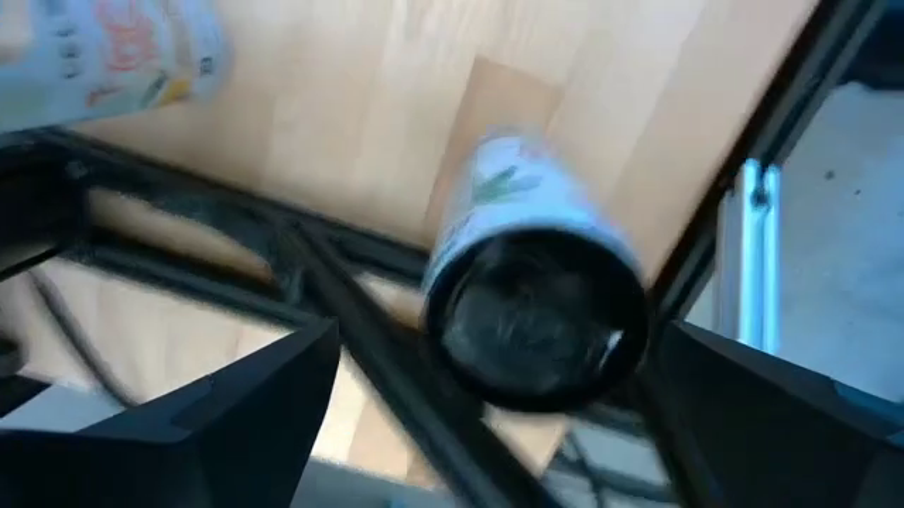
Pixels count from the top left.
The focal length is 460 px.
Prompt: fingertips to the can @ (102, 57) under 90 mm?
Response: no

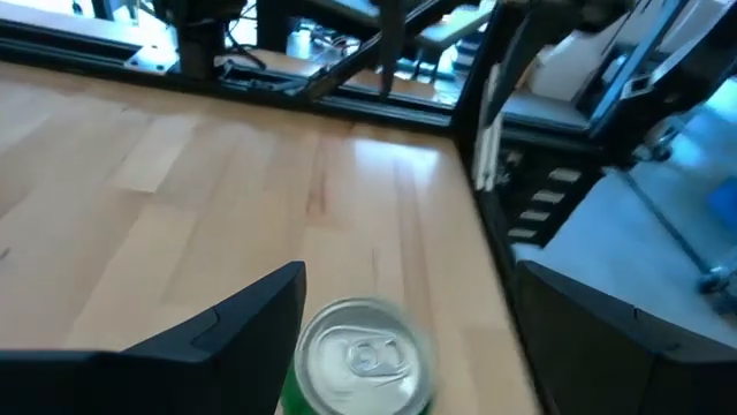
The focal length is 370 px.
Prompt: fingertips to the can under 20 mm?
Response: no

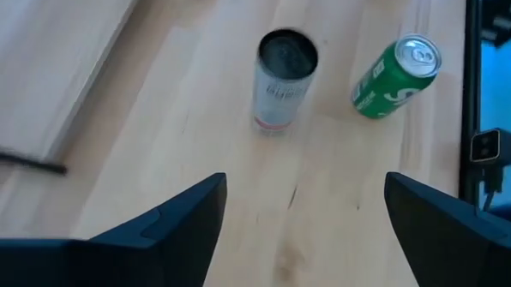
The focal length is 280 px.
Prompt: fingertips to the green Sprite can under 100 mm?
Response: no

